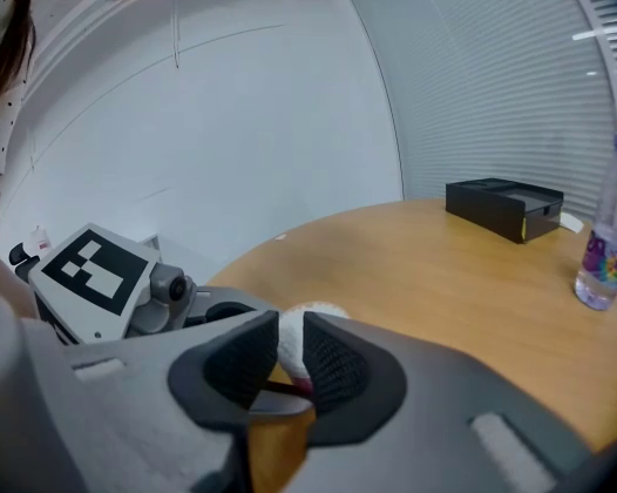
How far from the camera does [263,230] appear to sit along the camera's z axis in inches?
51.15

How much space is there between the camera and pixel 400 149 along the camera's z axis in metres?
0.961

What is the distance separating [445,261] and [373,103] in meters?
1.235

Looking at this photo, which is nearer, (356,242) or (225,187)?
(356,242)

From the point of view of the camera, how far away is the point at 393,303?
218 millimetres

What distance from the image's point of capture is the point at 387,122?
3.053 ft

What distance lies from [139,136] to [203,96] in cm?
65.3

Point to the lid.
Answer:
(295, 333)

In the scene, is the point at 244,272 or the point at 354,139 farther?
the point at 354,139

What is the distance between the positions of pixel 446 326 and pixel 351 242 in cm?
27.0

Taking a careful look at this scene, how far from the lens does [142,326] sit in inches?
3.20

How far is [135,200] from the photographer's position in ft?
3.510

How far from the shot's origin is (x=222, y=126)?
97.9cm

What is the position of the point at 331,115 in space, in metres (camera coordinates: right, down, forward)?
(0.178, -0.911, 1.040)

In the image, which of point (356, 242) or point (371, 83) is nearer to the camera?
point (356, 242)

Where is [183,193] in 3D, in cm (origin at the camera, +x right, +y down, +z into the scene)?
(-95.6, -39.3, 111.8)

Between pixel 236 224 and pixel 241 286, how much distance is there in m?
1.056

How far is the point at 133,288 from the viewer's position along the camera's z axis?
0.079 metres
